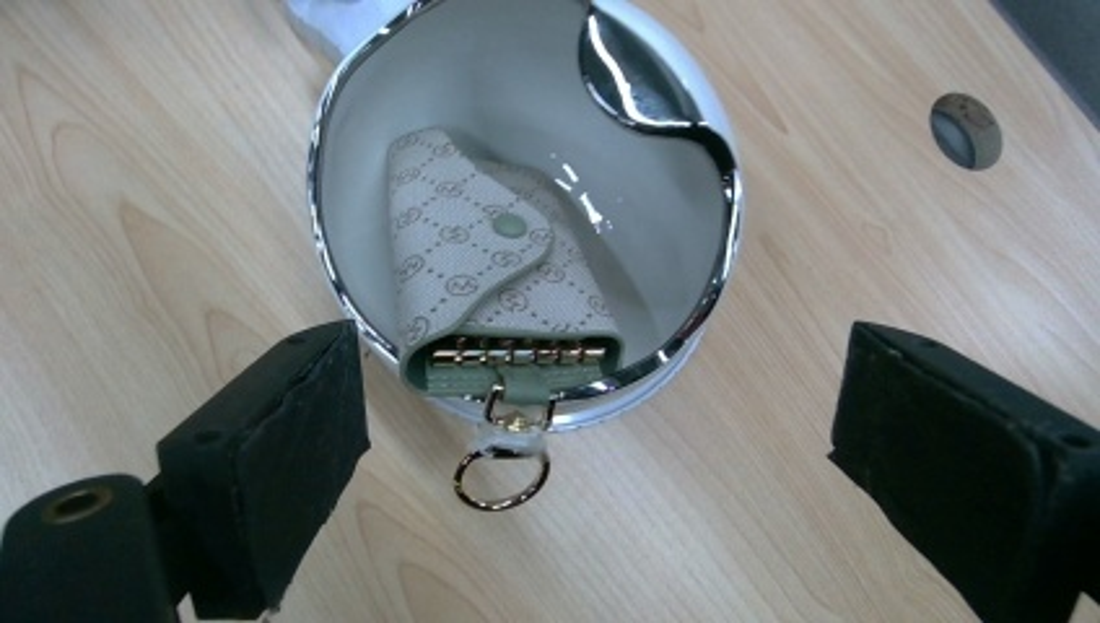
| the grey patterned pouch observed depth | 15.0 cm |
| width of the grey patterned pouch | 5.8 cm |
